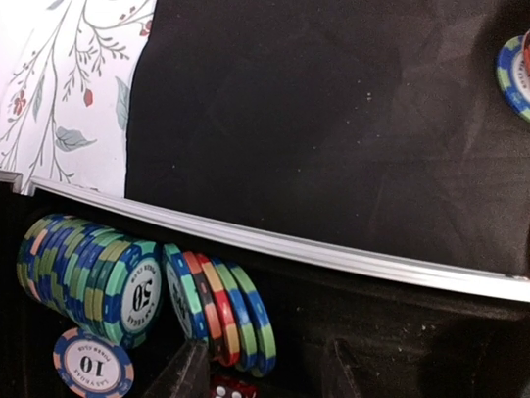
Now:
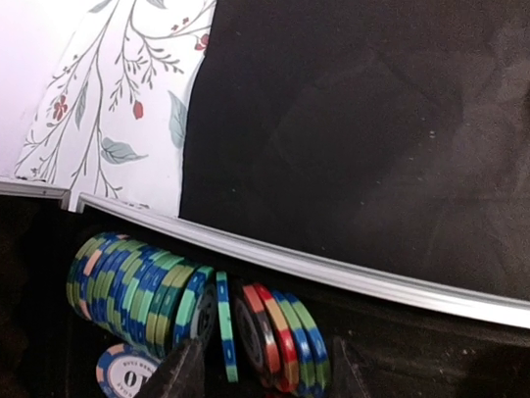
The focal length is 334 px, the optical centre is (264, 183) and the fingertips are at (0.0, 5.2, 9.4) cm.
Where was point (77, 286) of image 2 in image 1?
[25, 266]
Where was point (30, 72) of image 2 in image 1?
out of view
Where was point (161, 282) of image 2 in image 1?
[97, 258]
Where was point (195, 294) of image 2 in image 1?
[126, 265]
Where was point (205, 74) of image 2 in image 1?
[147, 57]
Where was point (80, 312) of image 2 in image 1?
[30, 292]
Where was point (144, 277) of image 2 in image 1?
[83, 253]
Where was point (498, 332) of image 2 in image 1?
[458, 302]
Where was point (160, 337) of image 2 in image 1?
[97, 313]
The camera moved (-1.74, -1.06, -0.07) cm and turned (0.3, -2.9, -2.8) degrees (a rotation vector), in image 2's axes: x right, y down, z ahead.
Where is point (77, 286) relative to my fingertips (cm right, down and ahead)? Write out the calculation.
Same point in image 1: (25, 266)
Lens distortion: significant, but it mostly cancels in the depth
With the camera's turn undone = (25, 266) rotated by (-0.3, 2.9, 2.8) degrees = (46, 254)
Disparity in y = 254 - 286 = -32 px
Pixels from centre = 254 - 183 = 71 px
Depth = (focal length · move down - pixels from centre · move ahead) / disparity = (334 · (-1.06) - 71 · (-0.07)) / (-32) = (-354.04 - (-4.97)) / (-32) = -349.07 / (-32) = 10.9 cm
Right of the camera ≈ -7.1 cm
Down from the camera ≈ 3.9 cm
Offset = (right, down, depth) - fingertips = (-7.1, 3.9, 10.9) - (0.0, 5.2, 9.4) = (-7.1, -1.3, 1.5) cm
Between the fingers? no
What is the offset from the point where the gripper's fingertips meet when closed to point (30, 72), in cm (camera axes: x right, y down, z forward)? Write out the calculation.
Same point in image 1: out of view, so can't triangulate
Estimated depth ≈ 17.6 cm
Right of the camera ≈ -15.5 cm
Down from the camera ≈ -7.4 cm
Offset = (right, down, depth) - fingertips = (-15.5, -7.4, 17.6) - (0.0, 5.2, 9.4) = (-15.5, -12.6, 8.2) cm
Between the fingers? no
